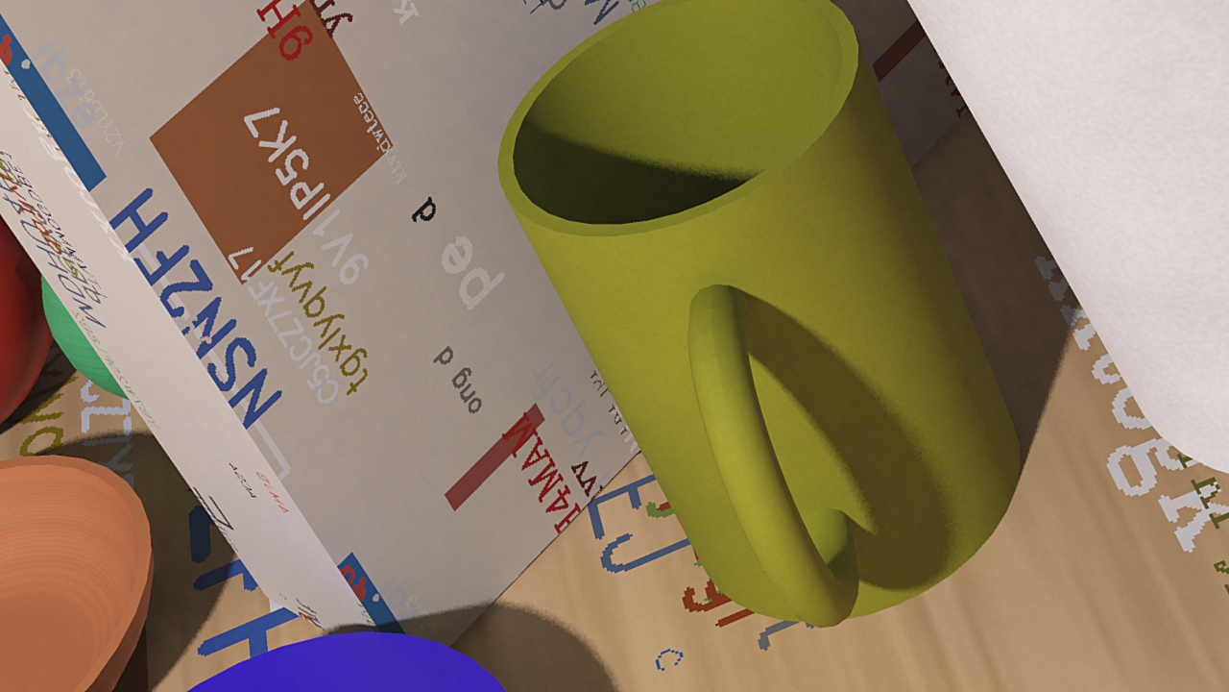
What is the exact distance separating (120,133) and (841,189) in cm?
12.5

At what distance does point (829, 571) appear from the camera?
1.503 feet

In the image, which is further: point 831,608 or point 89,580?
point 89,580

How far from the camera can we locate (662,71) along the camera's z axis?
505mm

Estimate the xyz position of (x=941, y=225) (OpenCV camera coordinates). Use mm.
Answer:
(72, -27, 585)

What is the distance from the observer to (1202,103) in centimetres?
27.1

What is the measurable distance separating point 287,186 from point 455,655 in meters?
0.10

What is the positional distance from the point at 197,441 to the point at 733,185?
0.12 metres

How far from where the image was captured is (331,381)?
506mm

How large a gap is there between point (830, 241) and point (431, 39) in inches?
3.62

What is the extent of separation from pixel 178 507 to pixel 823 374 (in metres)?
0.20

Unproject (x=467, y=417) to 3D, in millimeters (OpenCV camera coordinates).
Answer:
(-30, 14, 532)

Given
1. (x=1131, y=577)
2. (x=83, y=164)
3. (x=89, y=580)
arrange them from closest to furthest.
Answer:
(x=83, y=164) → (x=1131, y=577) → (x=89, y=580)

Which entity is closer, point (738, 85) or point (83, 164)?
point (83, 164)

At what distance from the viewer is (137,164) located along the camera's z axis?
1.521ft

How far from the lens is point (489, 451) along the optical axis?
1.766 ft

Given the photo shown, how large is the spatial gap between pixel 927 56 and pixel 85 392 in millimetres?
227

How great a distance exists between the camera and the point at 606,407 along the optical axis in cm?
55.7

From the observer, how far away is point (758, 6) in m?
0.49

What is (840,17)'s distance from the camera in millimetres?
472

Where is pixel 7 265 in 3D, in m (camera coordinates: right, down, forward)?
(-0.146, -0.019, 0.635)

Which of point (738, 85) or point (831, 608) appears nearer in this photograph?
point (831, 608)

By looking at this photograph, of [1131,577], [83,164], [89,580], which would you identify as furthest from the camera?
[89,580]
